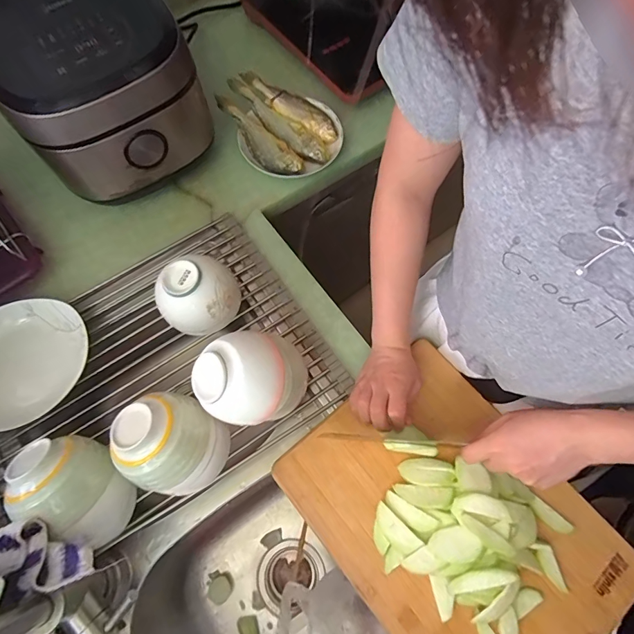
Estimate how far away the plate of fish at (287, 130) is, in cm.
68.5
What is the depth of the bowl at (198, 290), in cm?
54.9
